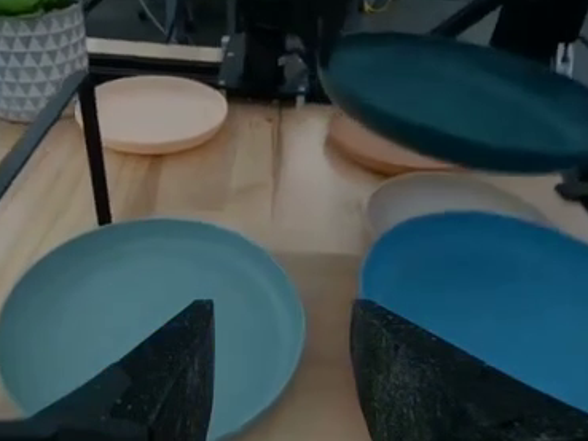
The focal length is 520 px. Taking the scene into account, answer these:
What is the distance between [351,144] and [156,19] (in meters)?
3.149

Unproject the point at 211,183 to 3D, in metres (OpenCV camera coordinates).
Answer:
(-0.087, -0.038, 0.535)

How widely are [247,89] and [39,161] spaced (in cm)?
29.6

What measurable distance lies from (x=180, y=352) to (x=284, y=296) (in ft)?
0.853

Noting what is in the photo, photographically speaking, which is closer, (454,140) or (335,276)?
(454,140)

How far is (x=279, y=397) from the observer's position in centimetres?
28.9

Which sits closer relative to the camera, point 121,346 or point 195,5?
point 121,346

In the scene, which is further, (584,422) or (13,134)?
(13,134)

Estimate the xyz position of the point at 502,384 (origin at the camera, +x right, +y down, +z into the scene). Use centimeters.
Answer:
(2.8, 2.2, 7.1)

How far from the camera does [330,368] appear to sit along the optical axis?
1.021 feet

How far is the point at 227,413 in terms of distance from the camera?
26.7 cm

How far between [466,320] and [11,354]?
269mm

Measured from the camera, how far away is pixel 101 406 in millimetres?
60

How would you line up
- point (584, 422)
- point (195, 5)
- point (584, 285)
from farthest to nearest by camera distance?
point (195, 5), point (584, 285), point (584, 422)

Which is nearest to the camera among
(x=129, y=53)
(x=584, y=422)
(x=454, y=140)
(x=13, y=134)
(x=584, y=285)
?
(x=584, y=422)

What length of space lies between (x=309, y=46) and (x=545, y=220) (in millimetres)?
320

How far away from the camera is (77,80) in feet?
0.953

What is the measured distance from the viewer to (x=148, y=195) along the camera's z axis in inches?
19.91

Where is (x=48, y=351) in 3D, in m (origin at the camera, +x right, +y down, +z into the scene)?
(-0.143, 0.076, 0.285)

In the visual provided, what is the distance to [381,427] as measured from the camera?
90 millimetres

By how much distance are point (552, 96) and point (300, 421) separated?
0.896ft

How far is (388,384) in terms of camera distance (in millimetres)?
87

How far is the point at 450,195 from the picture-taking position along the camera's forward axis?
1.817 ft
